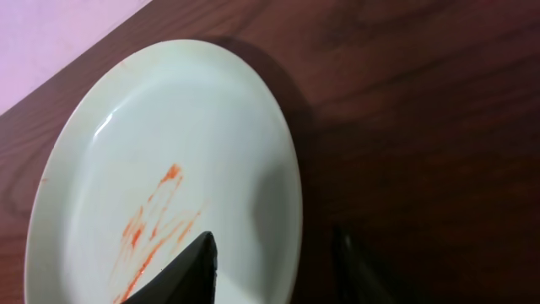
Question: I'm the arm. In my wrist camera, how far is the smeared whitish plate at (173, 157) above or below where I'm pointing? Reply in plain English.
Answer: Seen from the wrist camera, the smeared whitish plate at (173, 157) sits off the gripper axis vertically, at 2 mm up.

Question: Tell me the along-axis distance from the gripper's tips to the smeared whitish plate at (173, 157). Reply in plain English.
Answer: Looking down the gripper's axis, the fingertips are behind the smeared whitish plate at (173, 157) by 70 mm.

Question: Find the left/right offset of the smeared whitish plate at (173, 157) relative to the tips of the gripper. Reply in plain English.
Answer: Relative to the jaws, the side-to-side position of the smeared whitish plate at (173, 157) is 55 mm to the left.

